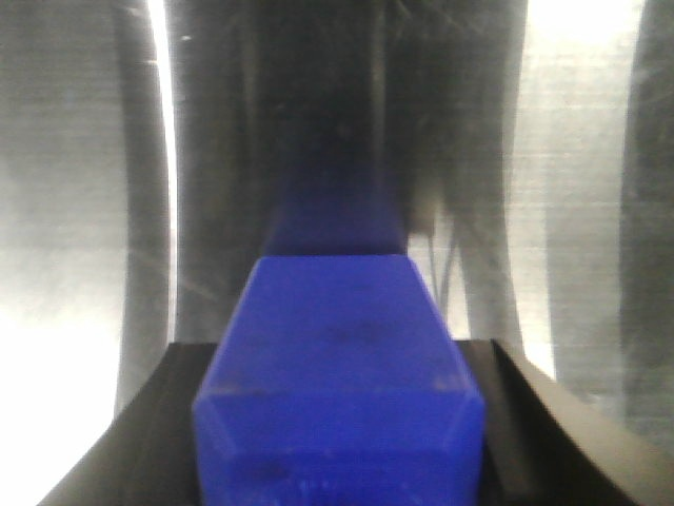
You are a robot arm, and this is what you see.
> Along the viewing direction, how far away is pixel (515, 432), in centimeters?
8.0 cm.
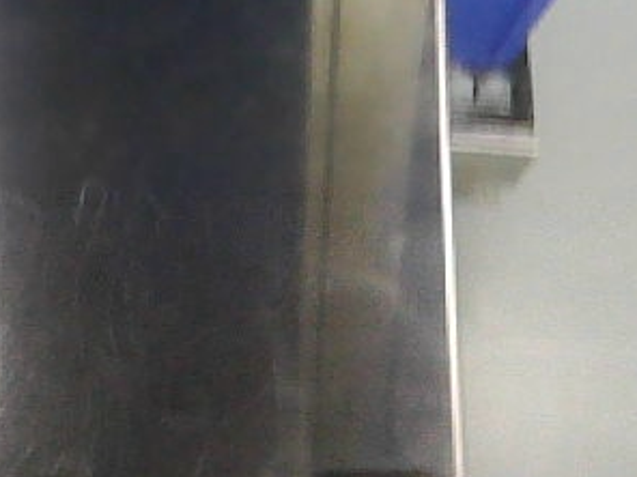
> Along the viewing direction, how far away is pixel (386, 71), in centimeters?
29.6 cm.
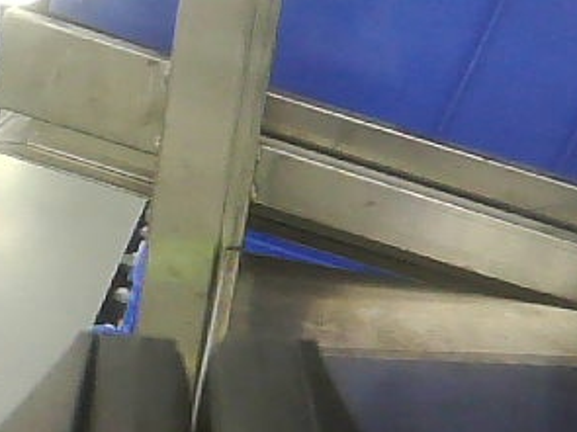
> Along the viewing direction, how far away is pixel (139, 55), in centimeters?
63.9 cm.
